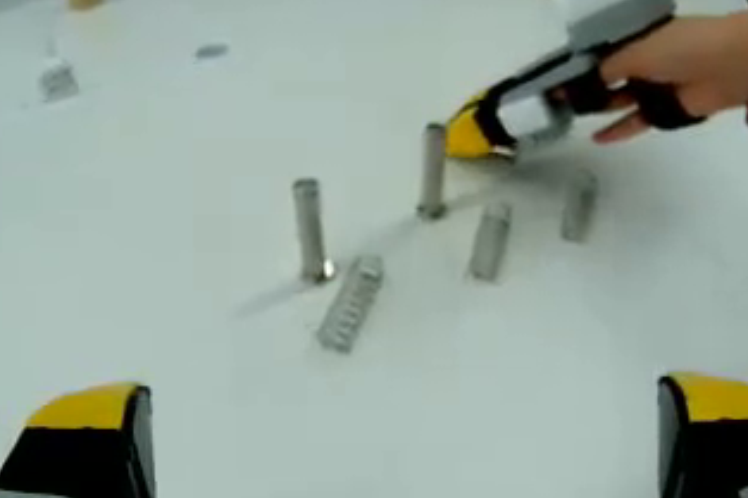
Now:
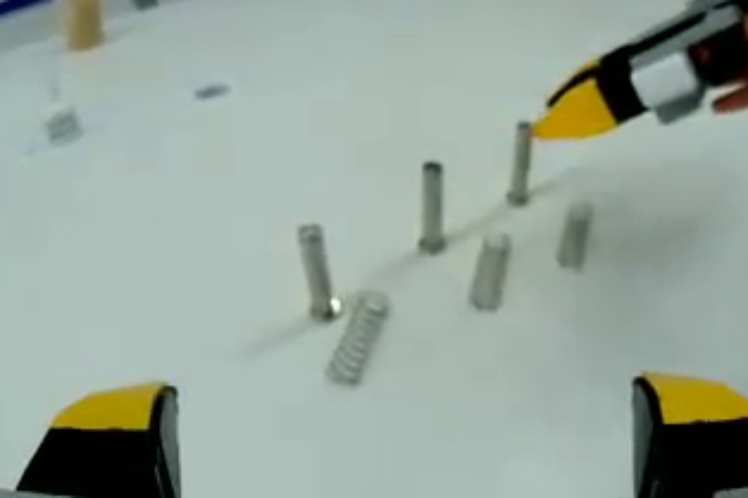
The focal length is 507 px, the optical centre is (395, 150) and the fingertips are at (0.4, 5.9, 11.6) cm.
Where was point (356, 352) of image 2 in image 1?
[349, 318]
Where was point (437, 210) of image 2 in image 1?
[437, 175]
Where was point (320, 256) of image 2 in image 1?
[314, 215]
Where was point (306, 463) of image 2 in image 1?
[292, 434]
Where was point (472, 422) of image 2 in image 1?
[468, 397]
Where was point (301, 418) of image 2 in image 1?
[291, 384]
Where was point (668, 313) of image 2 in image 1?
[671, 294]
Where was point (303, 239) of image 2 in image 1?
[298, 195]
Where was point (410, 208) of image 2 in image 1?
[411, 170]
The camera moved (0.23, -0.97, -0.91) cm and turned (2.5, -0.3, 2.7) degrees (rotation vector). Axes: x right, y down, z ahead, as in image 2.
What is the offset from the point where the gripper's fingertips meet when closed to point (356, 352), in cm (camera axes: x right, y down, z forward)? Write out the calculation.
Same point in image 1: (349, 318)
Lens distortion: small
Corrected for the turn = (349, 318) rotated by (-2.5, 0.3, -2.7) degrees = (360, 345)
Shift in y = 345 - 352 = -7 px, too small to triangulate
Depth ~ 23.3 cm
Right of the camera ~ -1.9 cm
Down from the camera ~ 9.9 cm
Offset = (right, down, depth) - fingertips = (-1.9, 9.9, 23.3) - (0.4, 5.9, 11.6) = (-2.3, 4.0, 11.7) cm
If I closed now, would that point be between the fingertips? no
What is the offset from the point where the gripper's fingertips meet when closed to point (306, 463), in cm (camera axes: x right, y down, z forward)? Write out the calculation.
Same point in image 1: (292, 434)
Lens distortion: too large to triangulate
Depth ~ 18.4 cm
Right of the camera ~ -3.8 cm
Down from the camera ~ 13.3 cm
Offset = (right, down, depth) - fingertips = (-3.8, 13.3, 18.4) - (0.4, 5.9, 11.6) = (-4.2, 7.4, 6.8) cm
If I closed now, would that point be between the fingertips? no
